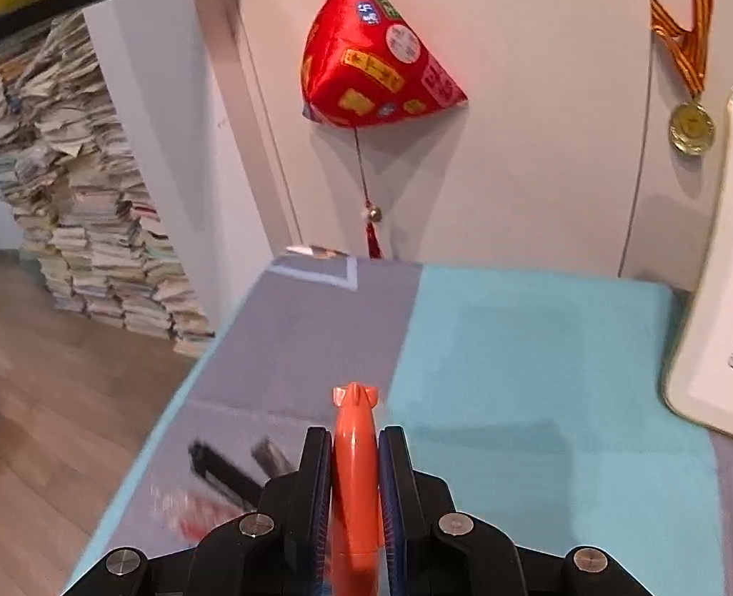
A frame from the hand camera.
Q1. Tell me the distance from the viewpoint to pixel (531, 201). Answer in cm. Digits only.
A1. 55.7

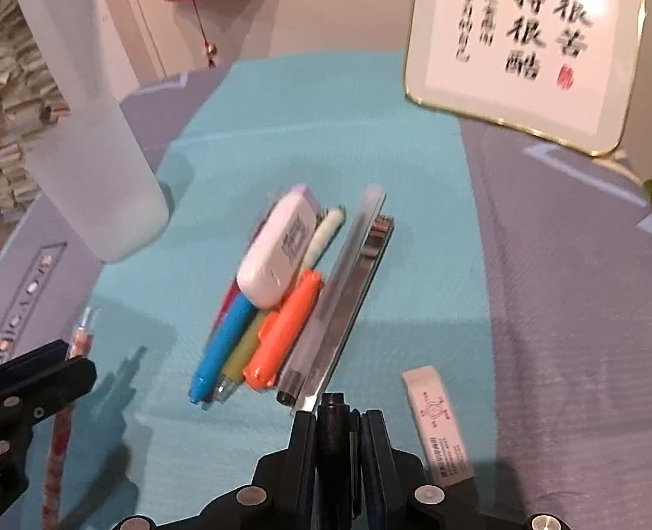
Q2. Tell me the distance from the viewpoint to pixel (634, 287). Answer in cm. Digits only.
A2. 17.5

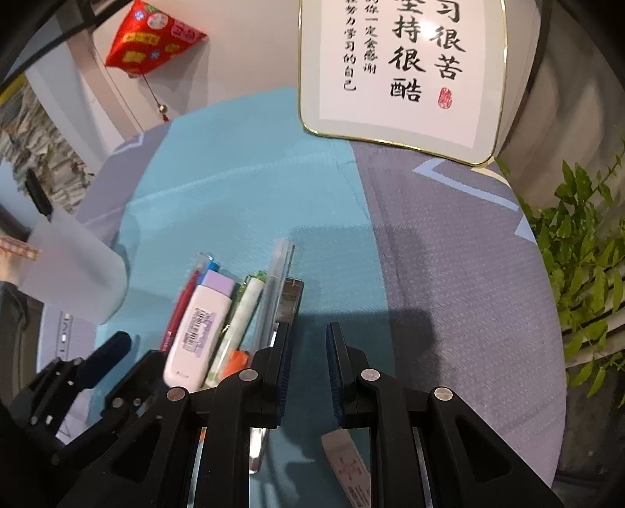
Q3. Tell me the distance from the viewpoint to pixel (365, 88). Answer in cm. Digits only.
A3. 16.5

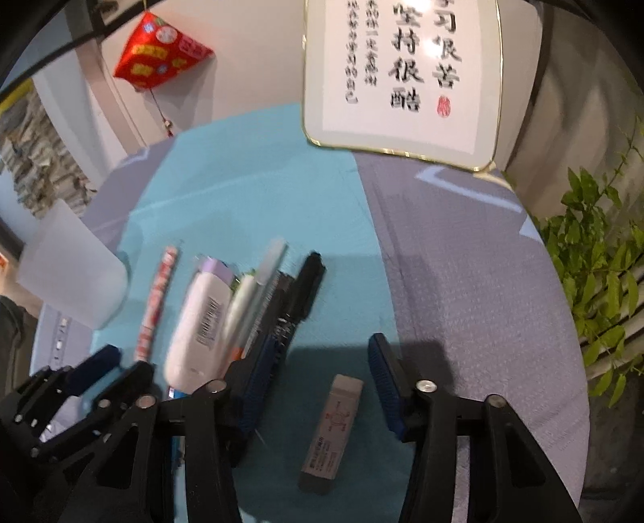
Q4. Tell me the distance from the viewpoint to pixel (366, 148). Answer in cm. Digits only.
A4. 21.2

